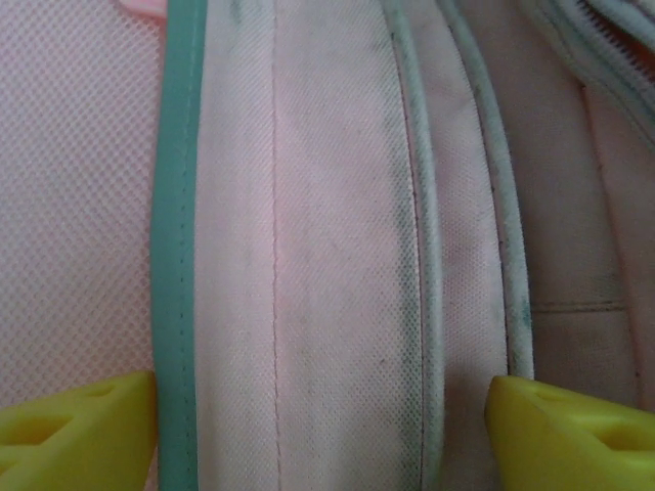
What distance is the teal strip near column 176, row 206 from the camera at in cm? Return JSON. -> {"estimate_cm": 8.9}
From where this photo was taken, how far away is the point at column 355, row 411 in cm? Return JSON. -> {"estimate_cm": 8.6}
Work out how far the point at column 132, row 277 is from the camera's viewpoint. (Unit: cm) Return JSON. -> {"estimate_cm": 9.4}
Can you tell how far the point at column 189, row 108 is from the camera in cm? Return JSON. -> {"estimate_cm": 9.1}
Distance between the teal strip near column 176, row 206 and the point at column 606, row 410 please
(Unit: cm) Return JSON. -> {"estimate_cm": 9.5}
